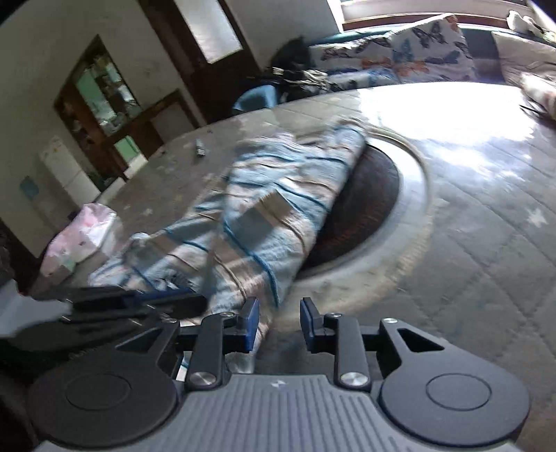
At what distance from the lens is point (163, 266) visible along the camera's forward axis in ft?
0.93

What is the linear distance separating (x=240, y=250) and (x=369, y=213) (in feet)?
0.39

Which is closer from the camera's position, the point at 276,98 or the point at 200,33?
the point at 276,98

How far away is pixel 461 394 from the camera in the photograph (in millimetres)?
42

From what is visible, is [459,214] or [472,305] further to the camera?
[459,214]

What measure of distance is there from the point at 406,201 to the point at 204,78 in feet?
9.45

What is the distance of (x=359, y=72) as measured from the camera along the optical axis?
54.41 inches

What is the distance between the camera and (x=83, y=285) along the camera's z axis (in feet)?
1.21

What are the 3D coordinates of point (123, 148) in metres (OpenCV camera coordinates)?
(-2.790, -1.672, 3.901)

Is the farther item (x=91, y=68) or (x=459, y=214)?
(x=91, y=68)

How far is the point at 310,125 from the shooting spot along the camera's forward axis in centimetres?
41.6

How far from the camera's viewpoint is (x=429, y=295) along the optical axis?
0.493 ft

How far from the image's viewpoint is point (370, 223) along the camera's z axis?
8.54 inches

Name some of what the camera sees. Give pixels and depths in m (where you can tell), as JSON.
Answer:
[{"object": "round turntable", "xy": [364, 205], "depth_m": 0.235}, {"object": "garment", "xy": [278, 202]}, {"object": "pink bag", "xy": [83, 233], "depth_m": 0.408}]

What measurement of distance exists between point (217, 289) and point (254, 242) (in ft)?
0.16

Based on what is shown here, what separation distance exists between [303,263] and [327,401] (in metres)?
0.17

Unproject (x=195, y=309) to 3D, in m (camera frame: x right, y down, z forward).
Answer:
(-0.064, 0.054, 0.192)

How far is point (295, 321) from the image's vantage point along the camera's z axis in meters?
0.18
